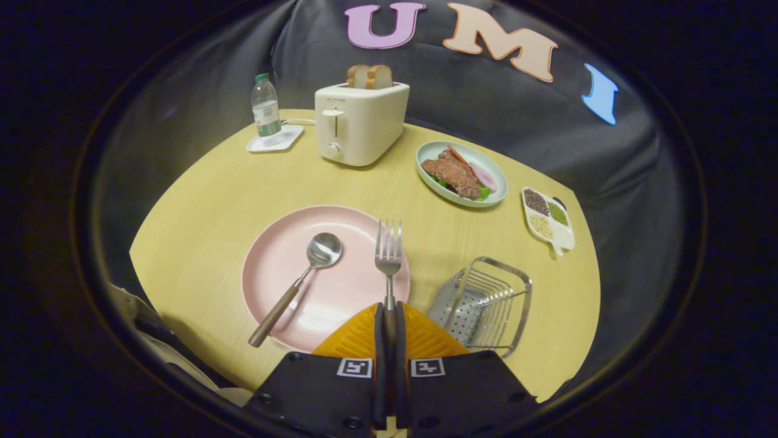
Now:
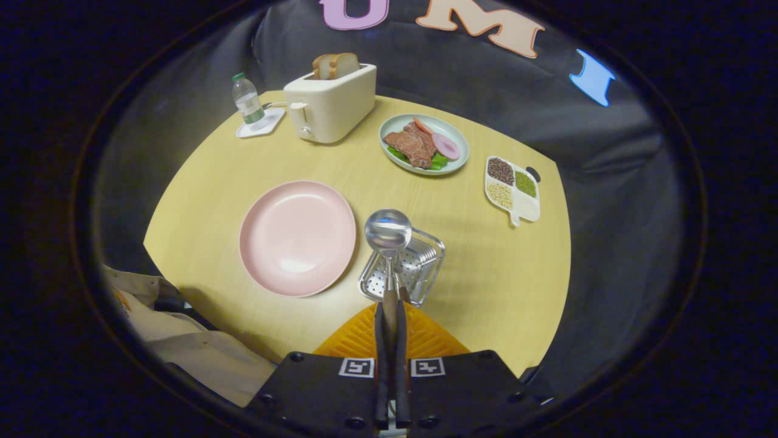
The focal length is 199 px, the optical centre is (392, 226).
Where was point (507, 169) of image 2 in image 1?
[541, 200]
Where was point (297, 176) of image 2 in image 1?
[321, 200]
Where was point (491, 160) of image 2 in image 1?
[525, 192]
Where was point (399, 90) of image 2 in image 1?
[419, 120]
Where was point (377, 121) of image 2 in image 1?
[408, 147]
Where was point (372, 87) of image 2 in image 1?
[403, 108]
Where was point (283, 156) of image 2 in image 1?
[303, 177]
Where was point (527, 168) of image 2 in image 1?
[554, 198]
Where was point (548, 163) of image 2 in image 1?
[567, 192]
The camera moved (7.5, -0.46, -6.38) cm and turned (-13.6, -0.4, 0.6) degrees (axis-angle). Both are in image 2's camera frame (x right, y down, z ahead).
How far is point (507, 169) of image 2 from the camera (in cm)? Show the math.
In image 1: (541, 200)
Lens distortion: too large to triangulate
Depth by eye ≈ 40.5 cm
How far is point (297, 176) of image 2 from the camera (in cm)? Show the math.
In image 1: (321, 200)
Lens distortion: too large to triangulate
Depth by eye ≈ 35.9 cm
